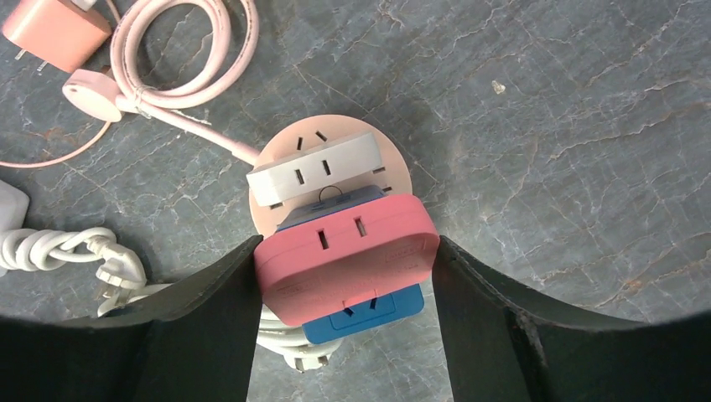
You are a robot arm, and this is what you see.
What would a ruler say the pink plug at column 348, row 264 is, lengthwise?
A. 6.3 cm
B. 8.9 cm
A
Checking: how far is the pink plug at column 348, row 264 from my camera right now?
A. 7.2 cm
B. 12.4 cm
B
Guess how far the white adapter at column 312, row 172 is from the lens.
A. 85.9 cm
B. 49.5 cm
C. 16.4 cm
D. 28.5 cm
C
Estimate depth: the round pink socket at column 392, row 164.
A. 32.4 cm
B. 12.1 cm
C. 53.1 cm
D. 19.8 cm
D
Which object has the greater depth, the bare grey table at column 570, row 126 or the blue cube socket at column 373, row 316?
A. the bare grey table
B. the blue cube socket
A
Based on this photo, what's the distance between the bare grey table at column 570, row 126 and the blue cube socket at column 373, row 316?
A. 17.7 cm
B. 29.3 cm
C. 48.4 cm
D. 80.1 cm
A
